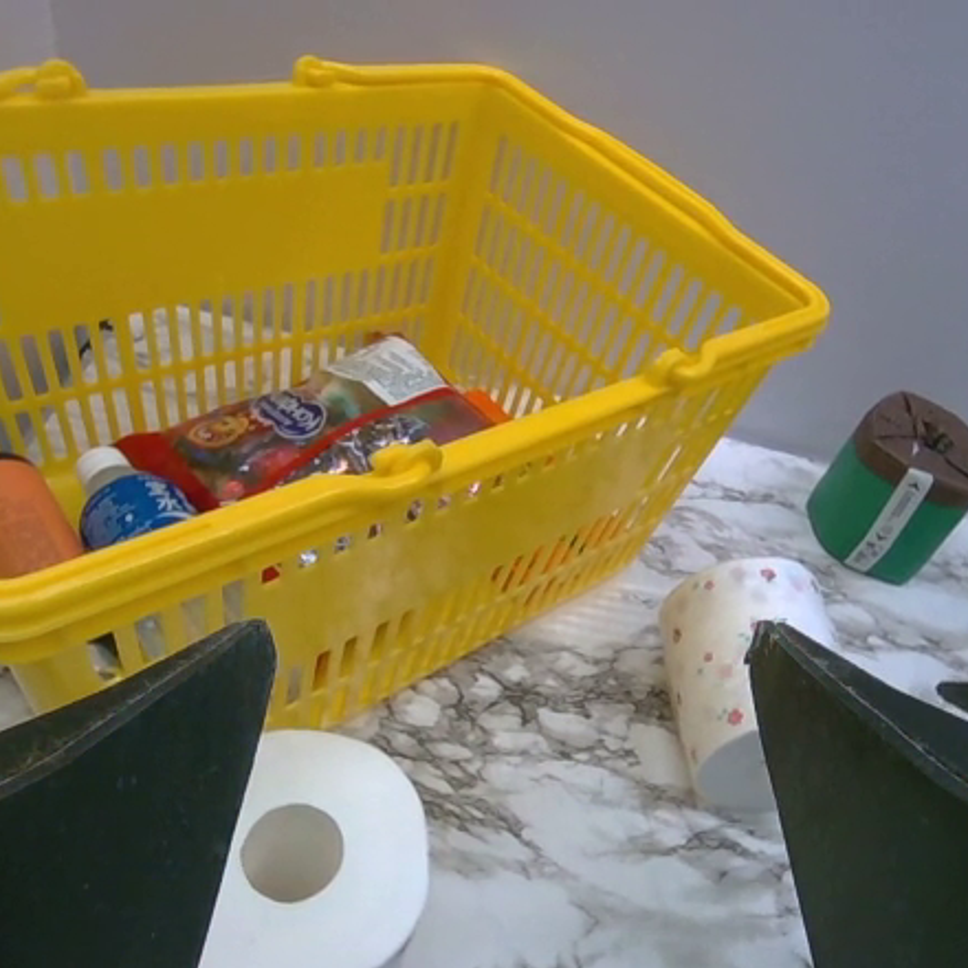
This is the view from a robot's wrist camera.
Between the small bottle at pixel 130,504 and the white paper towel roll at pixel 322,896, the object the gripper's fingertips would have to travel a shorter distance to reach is the white paper towel roll.
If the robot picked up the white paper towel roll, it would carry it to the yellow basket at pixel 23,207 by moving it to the left in the frame.
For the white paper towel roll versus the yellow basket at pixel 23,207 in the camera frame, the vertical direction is down.
